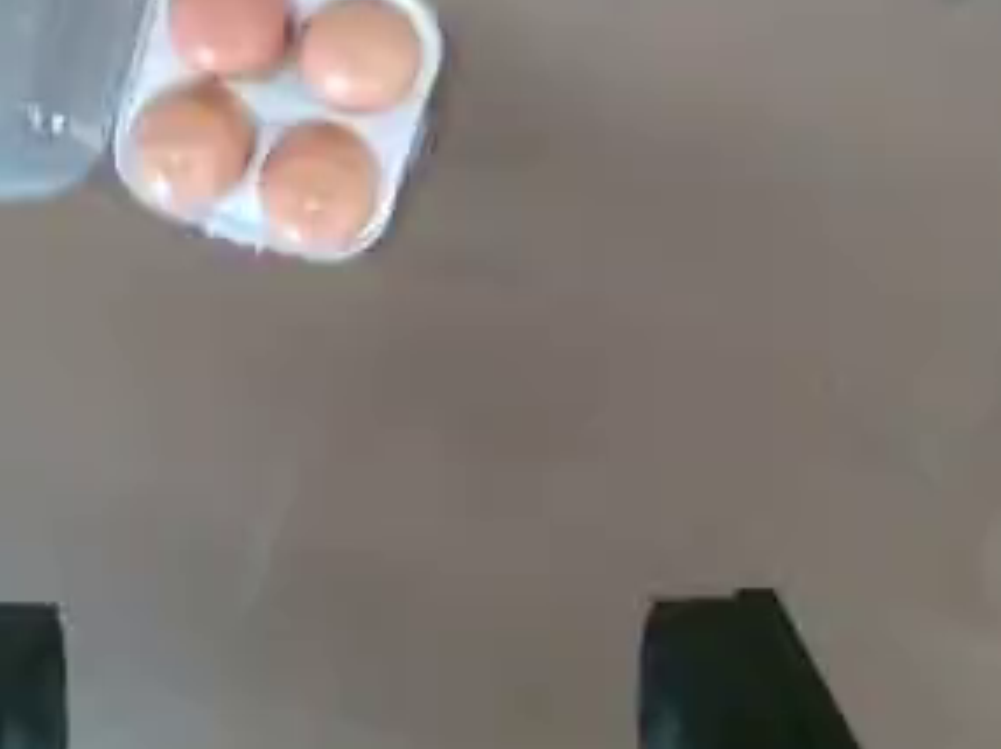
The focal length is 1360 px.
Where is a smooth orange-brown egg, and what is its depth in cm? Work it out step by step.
Pixel: (355, 57)
Edge pixels: (299, 54), (421, 54)
Span in the image = 421 − 299 = 122 px
Actual span ≈ 4.2 cm
Depth = focal length × actual span ÷ span in the image = 1360 × 4.2 ÷ 122 = 46.8 cm
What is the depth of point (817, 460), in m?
0.534
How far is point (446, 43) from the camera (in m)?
0.497
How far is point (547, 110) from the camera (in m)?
0.502
